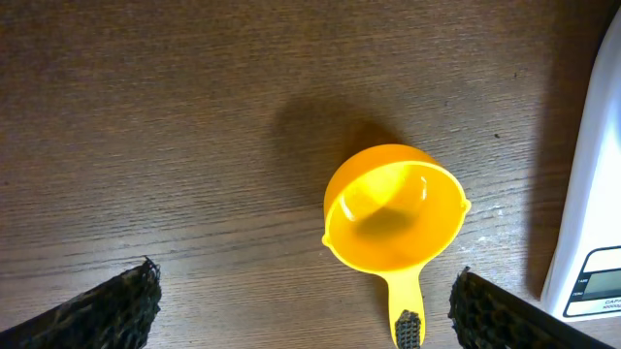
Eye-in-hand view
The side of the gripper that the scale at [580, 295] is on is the right.
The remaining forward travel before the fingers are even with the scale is 62 mm.
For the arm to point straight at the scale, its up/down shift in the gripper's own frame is 70 mm down.
